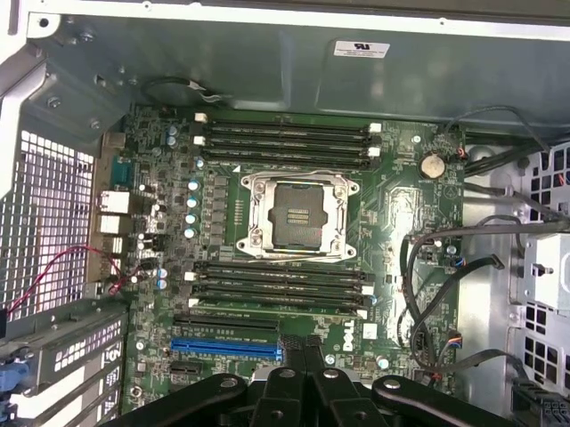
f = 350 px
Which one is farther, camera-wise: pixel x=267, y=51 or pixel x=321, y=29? Pixel x=267, y=51, it's more distant.
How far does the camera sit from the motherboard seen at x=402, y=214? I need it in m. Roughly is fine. Close to 0.30 metres.
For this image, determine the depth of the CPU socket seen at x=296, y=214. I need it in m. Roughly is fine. It's roughly 0.30 metres from the lens.
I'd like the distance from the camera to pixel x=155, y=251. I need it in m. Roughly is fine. 0.31 metres, roughly.
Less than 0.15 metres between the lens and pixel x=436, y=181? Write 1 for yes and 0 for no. 0
